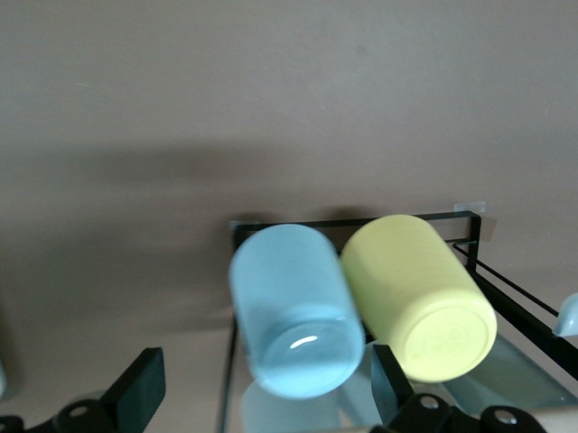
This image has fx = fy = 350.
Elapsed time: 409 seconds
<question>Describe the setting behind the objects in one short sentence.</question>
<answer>There is a plain, greyish wall behind a black-framed rack or shelf.</answer>
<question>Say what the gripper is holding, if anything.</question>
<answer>Nothing that can be clearly seen</answer>
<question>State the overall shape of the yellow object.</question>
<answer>Roughly cylindrical</answer>
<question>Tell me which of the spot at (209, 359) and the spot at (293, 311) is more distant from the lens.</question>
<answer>The spot at (209, 359).</answer>
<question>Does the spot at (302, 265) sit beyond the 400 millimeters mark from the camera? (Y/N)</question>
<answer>N.</answer>
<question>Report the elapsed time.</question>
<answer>409 seconds</answer>
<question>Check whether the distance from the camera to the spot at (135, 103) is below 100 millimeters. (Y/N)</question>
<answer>N.</answer>
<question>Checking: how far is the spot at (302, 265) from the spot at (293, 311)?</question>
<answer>33 millimeters.</answer>
